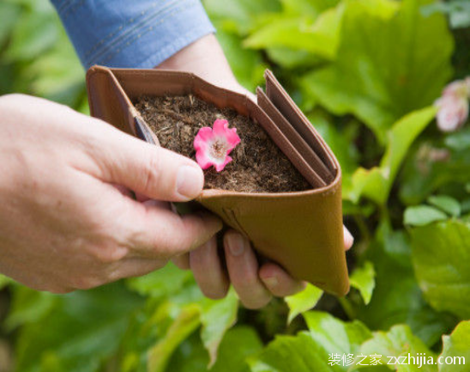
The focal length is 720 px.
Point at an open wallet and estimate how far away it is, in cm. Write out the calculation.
Position in the image: (251, 213)
Edges: (94, 66), (346, 267)
Size in the image = √((346 - 94)² + (267 - 66)²) = 322 px
Real size ≈ 15.0 cm
Depth = focal length · real size / size in the image = 720 · 15.0 / 322 = 33.5 cm
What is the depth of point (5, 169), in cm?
32.5
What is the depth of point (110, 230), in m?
0.336
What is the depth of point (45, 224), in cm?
33.5
